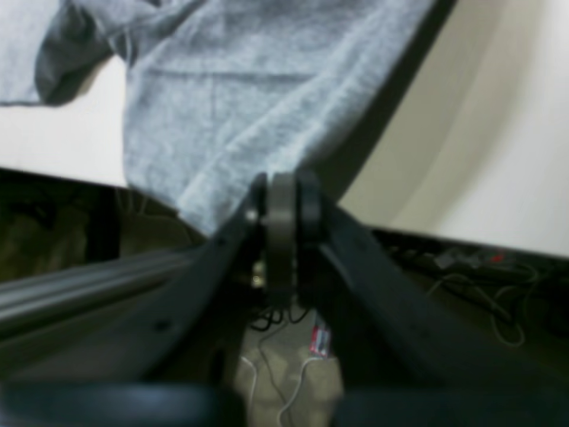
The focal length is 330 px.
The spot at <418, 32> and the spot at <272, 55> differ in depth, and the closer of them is the spot at <418, 32>.
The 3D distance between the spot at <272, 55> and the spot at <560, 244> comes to 0.15 m.
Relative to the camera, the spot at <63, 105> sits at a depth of 0.26 m.
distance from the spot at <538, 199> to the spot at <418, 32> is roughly 0.08 m
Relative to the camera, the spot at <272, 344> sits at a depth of 0.91 m.
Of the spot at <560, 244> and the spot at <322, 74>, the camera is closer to the spot at <560, 244>.
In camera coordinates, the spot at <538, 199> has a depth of 0.12 m.
